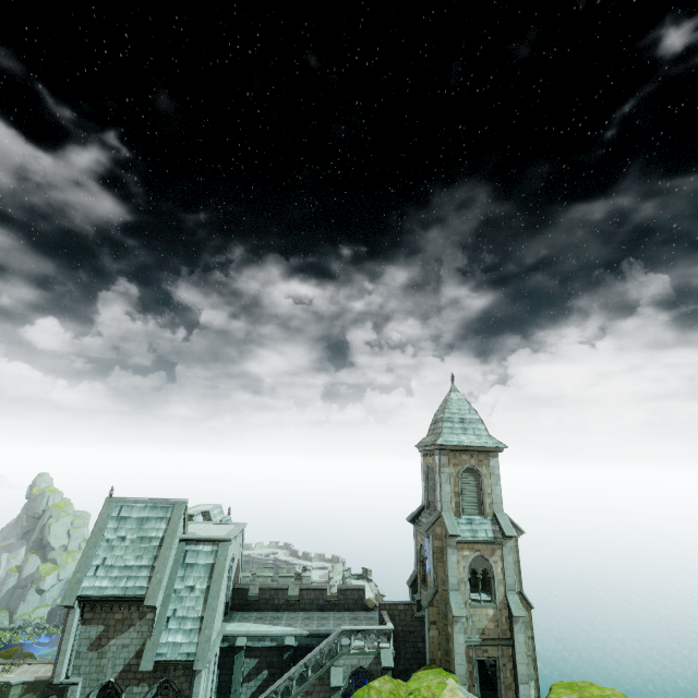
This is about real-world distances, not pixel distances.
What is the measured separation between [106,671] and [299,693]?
1154 centimetres

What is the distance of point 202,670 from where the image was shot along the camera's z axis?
20828 millimetres

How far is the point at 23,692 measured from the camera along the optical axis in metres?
38.5

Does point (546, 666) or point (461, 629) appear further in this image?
point (546, 666)

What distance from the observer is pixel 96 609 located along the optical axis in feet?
70.5

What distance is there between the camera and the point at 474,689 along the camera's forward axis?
2238cm

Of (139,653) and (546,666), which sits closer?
(139,653)

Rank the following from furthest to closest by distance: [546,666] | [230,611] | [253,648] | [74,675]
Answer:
[546,666] → [230,611] → [253,648] → [74,675]

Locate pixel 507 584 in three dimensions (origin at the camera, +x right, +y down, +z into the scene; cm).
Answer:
(1114, 1650, 2450)

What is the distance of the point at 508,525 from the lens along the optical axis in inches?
1009

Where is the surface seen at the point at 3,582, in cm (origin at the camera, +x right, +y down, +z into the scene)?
(-6565, 4449, 6638)

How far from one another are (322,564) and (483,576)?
172 feet

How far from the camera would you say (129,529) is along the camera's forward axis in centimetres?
2394

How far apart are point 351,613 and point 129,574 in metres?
16.9

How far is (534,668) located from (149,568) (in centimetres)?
2666

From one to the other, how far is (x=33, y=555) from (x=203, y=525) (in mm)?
68405

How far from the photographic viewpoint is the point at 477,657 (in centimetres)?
2325

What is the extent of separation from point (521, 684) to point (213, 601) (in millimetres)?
20579

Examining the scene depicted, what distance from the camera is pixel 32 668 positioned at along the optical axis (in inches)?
1622

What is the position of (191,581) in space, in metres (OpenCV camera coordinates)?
(-10.63, 15.70, 23.53)

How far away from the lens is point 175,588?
2322cm

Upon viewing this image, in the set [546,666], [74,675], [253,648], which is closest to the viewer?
[74,675]

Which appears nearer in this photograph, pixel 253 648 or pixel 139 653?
pixel 139 653
